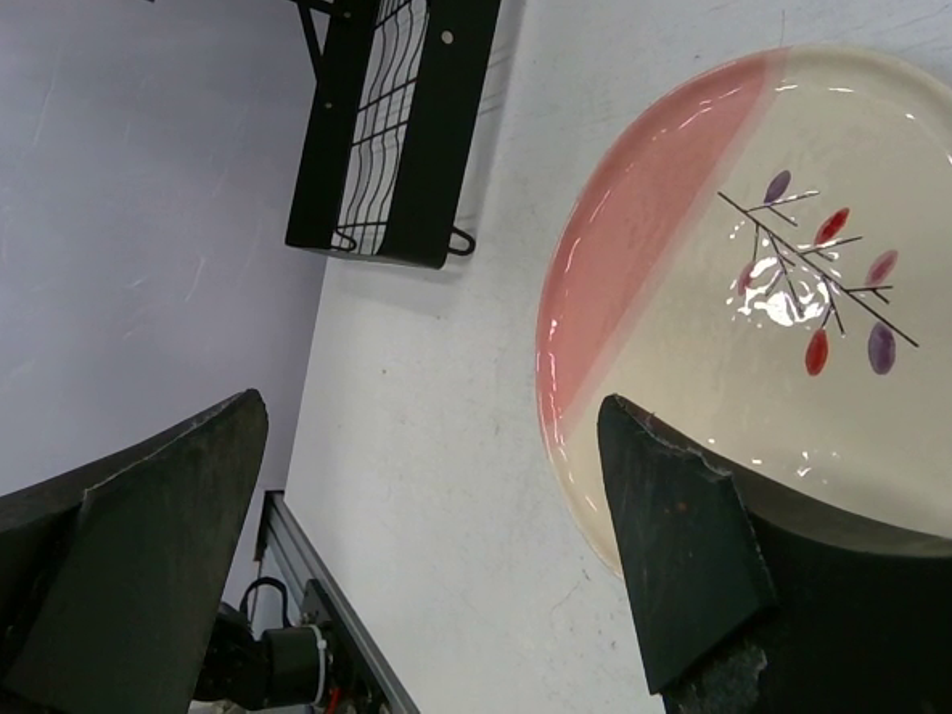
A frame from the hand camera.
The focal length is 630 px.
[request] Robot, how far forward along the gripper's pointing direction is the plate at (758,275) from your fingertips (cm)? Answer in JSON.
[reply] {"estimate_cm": 7.8}
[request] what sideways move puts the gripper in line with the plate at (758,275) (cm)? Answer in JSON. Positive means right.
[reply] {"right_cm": 11.3}
